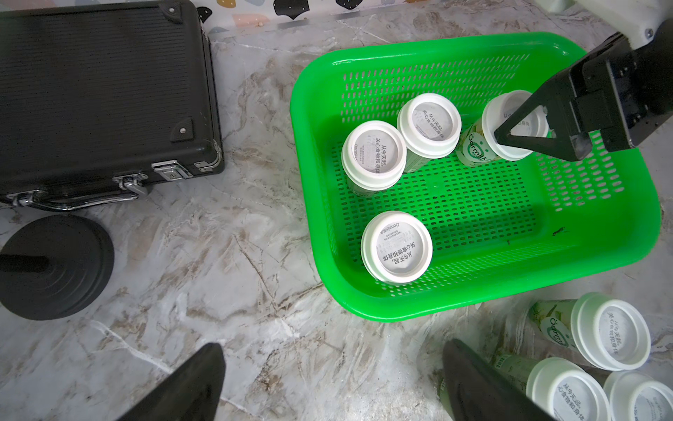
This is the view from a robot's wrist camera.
1. Suppose the yogurt cup seen at (428, 117) were carried across to the other side of the gripper. Would the gripper then be to the right of it, as the camera sees it?
yes
2. If the green basket seen at (541, 221) were slid sideways to the nearer side edge of the photo, which edge would it reach, left or right?
right
